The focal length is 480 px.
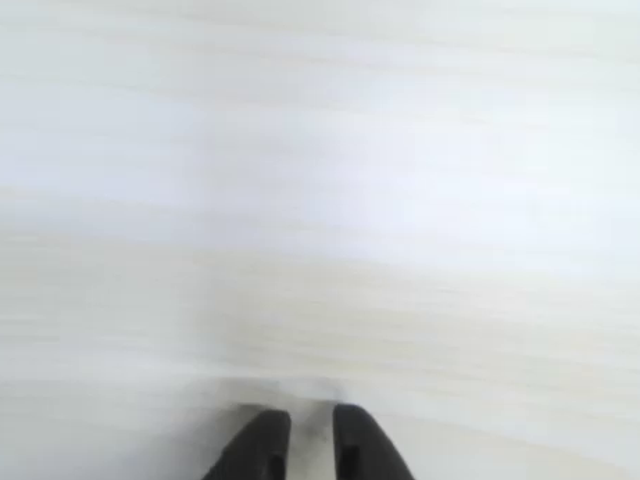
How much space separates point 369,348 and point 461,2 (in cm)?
9.4

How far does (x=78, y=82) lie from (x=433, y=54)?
0.09m

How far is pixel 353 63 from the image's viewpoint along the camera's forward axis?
13.3 centimetres

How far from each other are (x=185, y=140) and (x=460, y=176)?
7.3 cm

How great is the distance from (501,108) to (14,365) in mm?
145

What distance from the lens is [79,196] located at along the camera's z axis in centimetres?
12.0

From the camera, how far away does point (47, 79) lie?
120 mm

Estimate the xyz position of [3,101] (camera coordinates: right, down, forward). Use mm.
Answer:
(-82, -36, 118)

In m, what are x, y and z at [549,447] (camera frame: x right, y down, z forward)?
(0.060, 0.056, 0.137)

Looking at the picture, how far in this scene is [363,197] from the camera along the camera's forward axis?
132 mm

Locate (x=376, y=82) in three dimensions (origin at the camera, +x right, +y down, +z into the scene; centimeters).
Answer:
(1.4, -4.1, 13.4)

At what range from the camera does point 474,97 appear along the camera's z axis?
5.43 inches

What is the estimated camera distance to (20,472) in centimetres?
11.6

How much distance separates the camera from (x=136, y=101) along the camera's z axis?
4.86 inches

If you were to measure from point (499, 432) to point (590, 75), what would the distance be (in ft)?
0.32

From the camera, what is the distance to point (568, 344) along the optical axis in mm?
137

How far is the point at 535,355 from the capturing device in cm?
13.6
